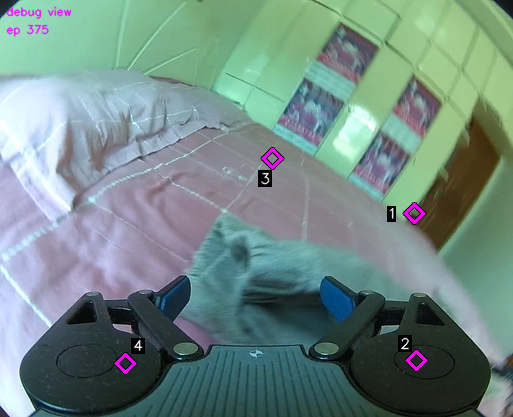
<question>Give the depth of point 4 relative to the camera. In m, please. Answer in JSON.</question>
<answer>{"estimate_m": 0.049}</answer>
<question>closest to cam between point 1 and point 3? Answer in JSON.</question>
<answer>{"estimate": "point 3"}</answer>
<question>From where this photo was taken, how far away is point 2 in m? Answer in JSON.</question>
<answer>{"estimate_m": 0.048}</answer>
